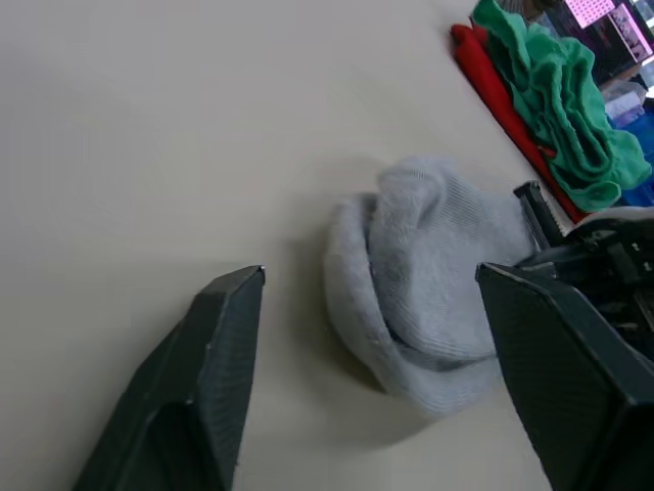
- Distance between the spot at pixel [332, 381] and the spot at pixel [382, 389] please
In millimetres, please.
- Approximately 15 mm.
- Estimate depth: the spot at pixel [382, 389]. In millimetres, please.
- Roughly 111 mm from the viewpoint.
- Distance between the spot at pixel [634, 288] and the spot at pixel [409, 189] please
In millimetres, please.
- I get 140 mm.
